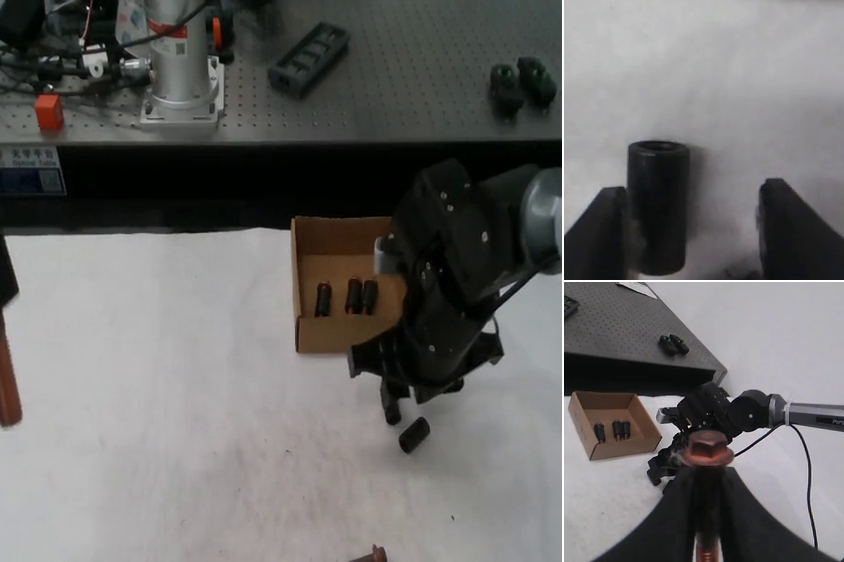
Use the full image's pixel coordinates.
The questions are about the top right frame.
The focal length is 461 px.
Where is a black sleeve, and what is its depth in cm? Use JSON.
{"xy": [659, 217], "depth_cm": 12.2}
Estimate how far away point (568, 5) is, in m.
0.133
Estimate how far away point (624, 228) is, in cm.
11.0
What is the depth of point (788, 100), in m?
0.133
